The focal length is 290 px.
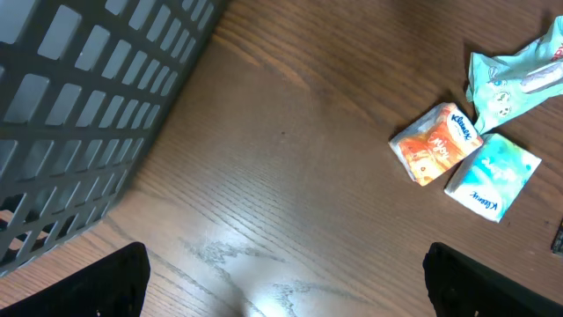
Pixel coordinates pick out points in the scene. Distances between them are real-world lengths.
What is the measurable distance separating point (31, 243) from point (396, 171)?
1.048ft

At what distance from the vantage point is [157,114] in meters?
0.281

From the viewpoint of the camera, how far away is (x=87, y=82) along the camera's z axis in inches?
6.58

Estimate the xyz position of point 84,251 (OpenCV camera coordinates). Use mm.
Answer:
(-234, 108, 332)

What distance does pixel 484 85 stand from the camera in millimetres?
268

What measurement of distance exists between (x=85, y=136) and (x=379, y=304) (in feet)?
1.055

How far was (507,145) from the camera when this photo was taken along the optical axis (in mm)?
273

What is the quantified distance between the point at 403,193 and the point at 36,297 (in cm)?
30.8

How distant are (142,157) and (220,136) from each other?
3.48 inches

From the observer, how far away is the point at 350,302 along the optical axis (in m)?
0.315

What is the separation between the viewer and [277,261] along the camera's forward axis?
0.319 m

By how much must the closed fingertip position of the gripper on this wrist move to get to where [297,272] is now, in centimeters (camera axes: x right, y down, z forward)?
(1.7, 9.2, 22.3)

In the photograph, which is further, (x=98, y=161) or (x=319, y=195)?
(x=319, y=195)

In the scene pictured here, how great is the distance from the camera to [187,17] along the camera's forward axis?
235 mm

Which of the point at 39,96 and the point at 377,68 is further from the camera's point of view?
the point at 377,68

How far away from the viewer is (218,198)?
0.321 metres

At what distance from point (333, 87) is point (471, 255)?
0.235 m

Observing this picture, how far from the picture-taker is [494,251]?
11.97 inches

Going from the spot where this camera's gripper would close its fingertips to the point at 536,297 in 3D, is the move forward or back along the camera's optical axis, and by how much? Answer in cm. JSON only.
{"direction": "back", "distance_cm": 3.5}

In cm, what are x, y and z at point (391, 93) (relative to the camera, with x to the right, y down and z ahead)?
(11.6, -7.1, 30.6)

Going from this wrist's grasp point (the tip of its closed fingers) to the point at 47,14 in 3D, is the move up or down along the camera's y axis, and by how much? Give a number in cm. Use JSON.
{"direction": "up", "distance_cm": 9.7}

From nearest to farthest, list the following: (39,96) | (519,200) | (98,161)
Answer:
1. (39,96)
2. (98,161)
3. (519,200)

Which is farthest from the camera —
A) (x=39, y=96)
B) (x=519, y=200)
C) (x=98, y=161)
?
(x=519, y=200)

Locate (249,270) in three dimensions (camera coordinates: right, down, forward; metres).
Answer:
(-0.038, 0.125, 0.321)

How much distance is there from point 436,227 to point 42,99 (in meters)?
0.348

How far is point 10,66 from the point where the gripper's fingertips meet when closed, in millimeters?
139
